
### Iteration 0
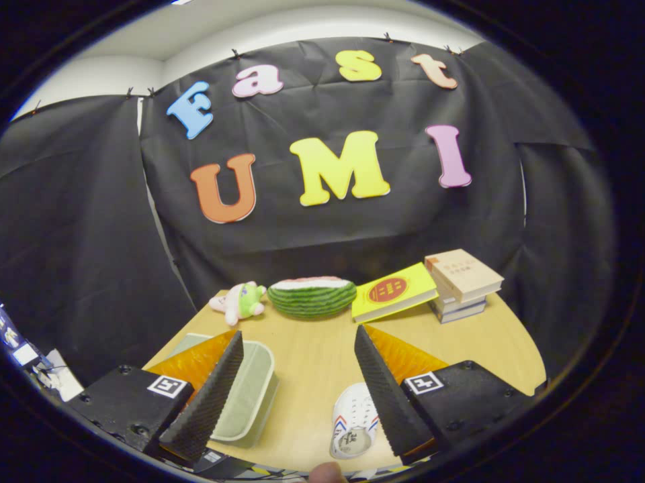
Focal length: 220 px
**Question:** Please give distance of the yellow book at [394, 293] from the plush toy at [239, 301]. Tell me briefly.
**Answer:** Roughly 51.9 centimeters.

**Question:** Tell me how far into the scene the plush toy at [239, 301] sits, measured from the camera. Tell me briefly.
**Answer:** Somewhere near 70.1 centimeters.

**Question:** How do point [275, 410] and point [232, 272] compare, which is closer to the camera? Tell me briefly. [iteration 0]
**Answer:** Point [275, 410] is the nearer one.

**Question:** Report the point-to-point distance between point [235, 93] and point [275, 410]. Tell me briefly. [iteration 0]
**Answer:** Approximately 135.8 centimeters.


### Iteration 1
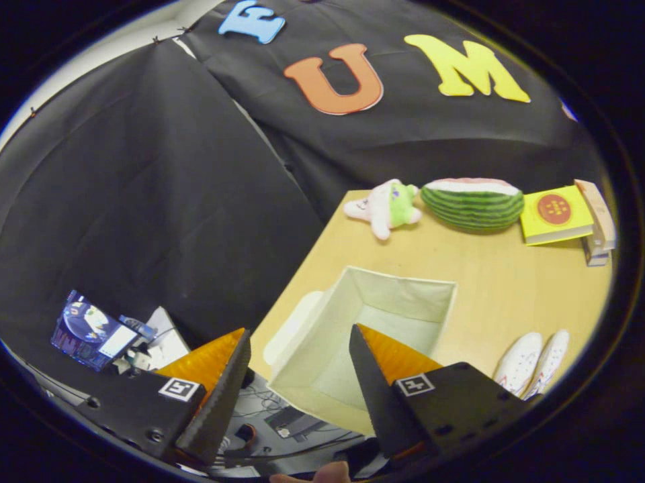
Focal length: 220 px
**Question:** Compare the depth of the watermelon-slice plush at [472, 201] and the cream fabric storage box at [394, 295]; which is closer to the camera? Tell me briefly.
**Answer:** That's the cream fabric storage box.


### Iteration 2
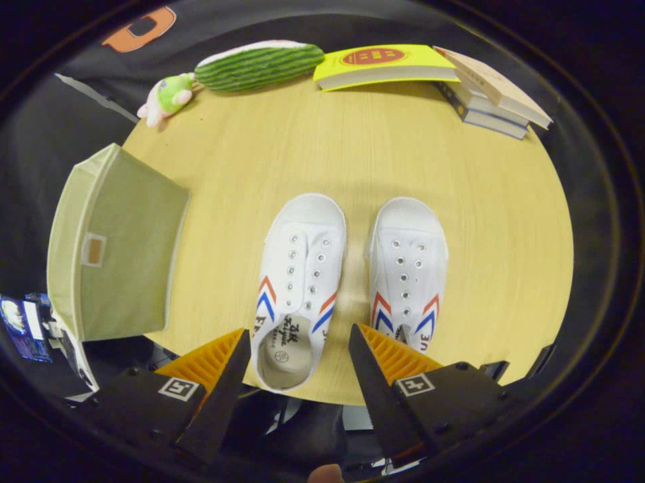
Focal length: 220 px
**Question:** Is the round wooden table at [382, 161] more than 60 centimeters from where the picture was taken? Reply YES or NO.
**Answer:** NO

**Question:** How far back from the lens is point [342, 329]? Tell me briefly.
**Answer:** Looks like 23.2 centimeters.

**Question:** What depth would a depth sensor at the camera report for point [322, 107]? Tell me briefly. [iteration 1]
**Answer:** I'd say 68.8 centimeters.


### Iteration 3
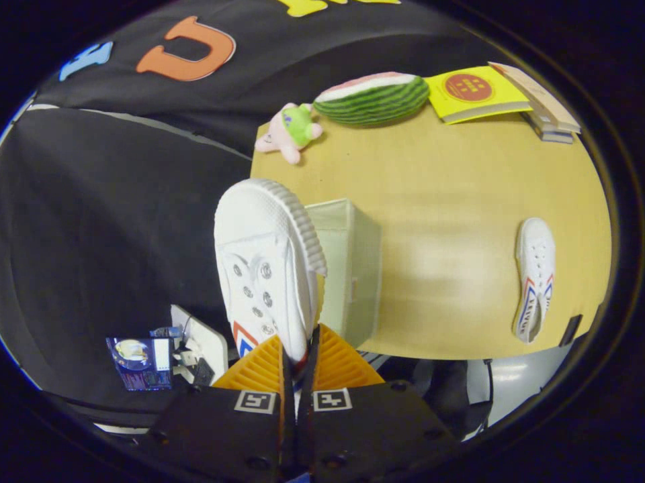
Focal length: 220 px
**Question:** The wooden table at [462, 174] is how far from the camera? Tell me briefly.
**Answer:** 37.4 centimeters, roughly.

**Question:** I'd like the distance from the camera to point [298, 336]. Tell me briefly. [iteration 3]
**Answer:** Approximately 10.6 centimeters.

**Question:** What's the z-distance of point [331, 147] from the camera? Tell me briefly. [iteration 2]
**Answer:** The camera is 30.2 centimeters from point [331, 147].

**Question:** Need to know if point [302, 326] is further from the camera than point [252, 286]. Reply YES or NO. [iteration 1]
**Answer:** NO

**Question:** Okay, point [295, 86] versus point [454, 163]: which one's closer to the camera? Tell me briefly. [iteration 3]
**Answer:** Point [454, 163] is in front.

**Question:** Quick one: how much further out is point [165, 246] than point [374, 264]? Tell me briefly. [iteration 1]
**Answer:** Something like 11.6 centimeters.

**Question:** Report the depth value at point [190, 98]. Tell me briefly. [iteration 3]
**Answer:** 55.6 centimeters or so.

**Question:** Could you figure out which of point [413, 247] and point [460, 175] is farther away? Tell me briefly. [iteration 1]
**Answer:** It would be point [460, 175].

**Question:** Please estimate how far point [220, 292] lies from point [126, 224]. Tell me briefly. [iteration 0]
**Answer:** approx 63.6 centimeters

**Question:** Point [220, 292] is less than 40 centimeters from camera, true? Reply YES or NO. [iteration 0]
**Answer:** NO

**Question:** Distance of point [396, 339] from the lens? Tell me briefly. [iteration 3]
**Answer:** 38.8 centimeters, roughly.

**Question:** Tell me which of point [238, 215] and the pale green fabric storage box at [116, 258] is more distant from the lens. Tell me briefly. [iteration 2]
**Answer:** Point [238, 215] is further.

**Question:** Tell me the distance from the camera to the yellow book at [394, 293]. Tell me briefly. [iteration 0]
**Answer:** It's about 64.9 centimeters away.

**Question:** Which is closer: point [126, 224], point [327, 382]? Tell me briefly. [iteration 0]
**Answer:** Pretty sure it's point [327, 382].

